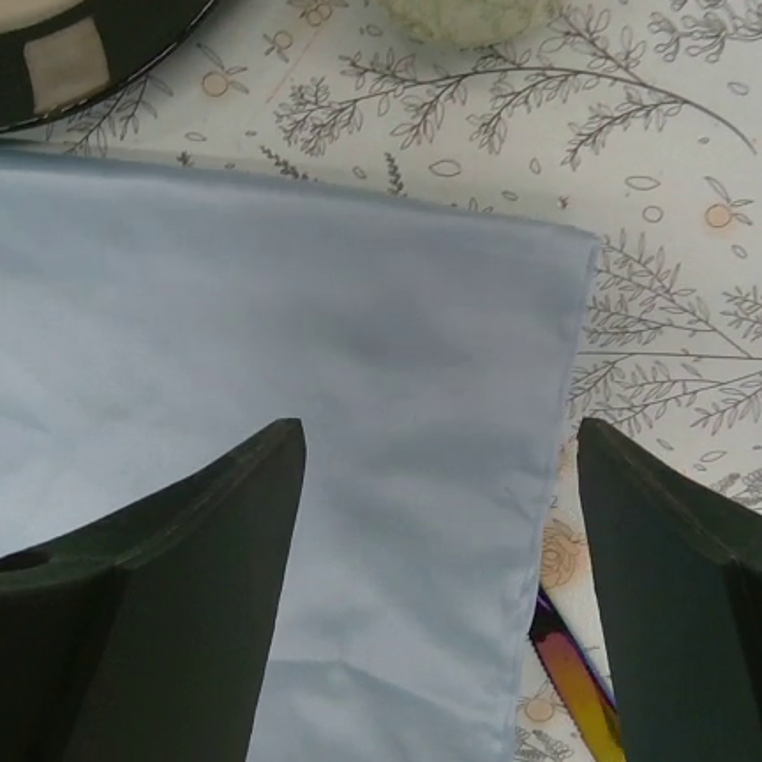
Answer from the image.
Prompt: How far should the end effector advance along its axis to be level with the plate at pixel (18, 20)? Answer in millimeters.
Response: 138 mm

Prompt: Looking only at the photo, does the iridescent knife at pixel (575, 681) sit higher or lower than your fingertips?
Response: lower

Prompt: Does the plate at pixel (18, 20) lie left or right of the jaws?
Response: left

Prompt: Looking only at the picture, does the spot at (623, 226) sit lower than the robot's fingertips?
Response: no

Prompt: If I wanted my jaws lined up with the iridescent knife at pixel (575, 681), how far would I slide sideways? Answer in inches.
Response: right 2.1 in

